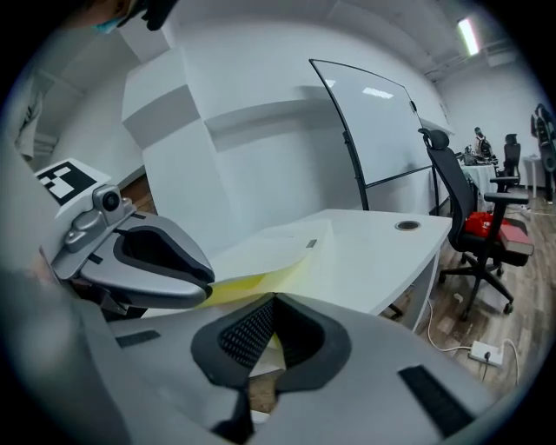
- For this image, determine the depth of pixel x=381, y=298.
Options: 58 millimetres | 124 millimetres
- 124 millimetres
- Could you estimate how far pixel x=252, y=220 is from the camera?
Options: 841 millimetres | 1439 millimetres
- 841 millimetres
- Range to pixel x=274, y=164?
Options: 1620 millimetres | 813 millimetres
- 813 millimetres
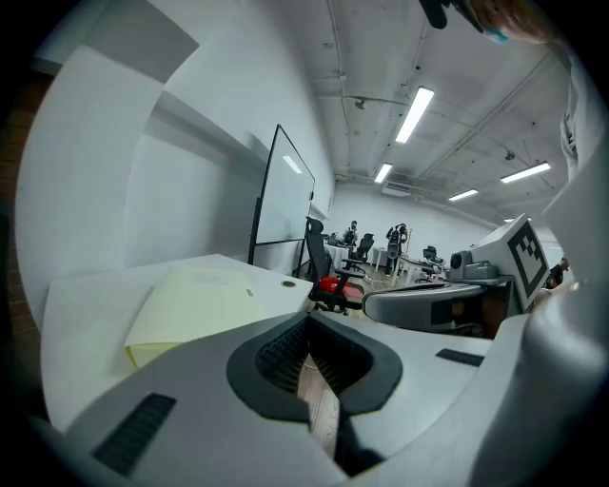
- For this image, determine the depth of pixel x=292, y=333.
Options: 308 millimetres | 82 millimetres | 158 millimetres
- 82 millimetres
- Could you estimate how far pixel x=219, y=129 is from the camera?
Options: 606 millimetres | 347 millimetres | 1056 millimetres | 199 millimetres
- 606 millimetres
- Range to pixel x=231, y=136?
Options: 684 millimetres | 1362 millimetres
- 684 millimetres
